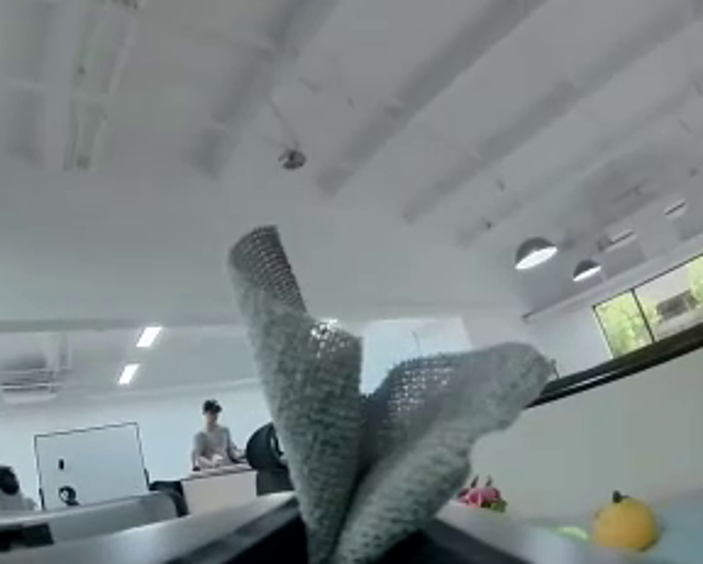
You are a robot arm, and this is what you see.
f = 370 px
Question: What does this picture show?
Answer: A grey textured cloth sticks up in front of the camera in a bright room with a white ceiling, with a person, a whiteboard and some fruit-like objects in view behind it.

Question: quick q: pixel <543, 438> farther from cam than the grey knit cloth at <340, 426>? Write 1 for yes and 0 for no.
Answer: 1

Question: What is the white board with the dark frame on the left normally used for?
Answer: It is normally used for writing or drawing on with markers that can be wiped off.

